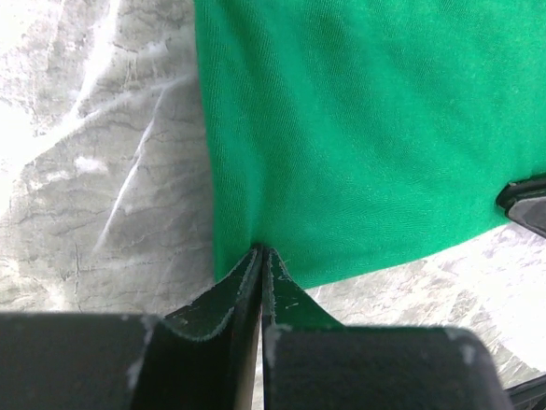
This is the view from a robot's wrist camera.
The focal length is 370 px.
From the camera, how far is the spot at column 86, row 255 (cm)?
about 12.3 cm
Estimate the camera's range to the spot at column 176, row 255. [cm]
about 13.8 cm
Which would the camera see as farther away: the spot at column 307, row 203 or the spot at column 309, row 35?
the spot at column 307, row 203
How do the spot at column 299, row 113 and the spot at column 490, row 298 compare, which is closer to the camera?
the spot at column 299, row 113
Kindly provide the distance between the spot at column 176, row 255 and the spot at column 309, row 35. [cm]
about 9.1 cm
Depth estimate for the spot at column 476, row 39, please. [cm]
about 14.8 cm
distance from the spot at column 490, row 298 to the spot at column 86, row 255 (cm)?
about 27.1 cm
